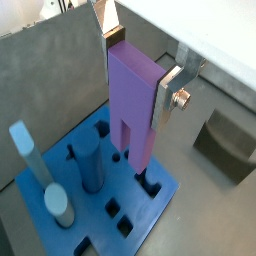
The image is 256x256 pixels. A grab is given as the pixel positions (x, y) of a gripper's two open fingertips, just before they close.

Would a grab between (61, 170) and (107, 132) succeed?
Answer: Yes

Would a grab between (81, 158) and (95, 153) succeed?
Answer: No

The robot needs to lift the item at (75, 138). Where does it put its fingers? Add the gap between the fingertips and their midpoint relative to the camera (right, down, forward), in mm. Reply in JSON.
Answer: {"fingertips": [[69, 163], [107, 148]], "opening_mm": 62, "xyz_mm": [-59, 32, 253]}

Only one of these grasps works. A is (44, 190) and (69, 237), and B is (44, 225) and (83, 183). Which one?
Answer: A

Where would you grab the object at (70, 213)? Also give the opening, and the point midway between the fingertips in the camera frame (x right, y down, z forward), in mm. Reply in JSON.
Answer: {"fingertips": [[46, 221], [75, 194]], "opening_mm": 51, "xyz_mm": [-106, 99, 261]}

